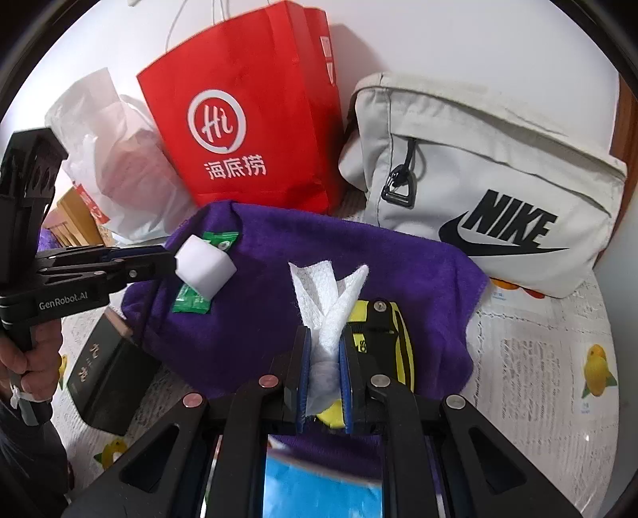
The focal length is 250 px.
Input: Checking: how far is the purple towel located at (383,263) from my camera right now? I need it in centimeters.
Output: 24.1 centimeters
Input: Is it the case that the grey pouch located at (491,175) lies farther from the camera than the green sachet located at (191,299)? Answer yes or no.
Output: no
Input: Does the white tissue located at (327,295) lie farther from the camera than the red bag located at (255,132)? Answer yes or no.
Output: no
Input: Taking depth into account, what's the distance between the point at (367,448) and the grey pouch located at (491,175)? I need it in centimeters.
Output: 22.6 centimeters
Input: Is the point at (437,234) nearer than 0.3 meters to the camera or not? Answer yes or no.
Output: yes
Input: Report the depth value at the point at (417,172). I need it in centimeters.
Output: 19.5 centimeters
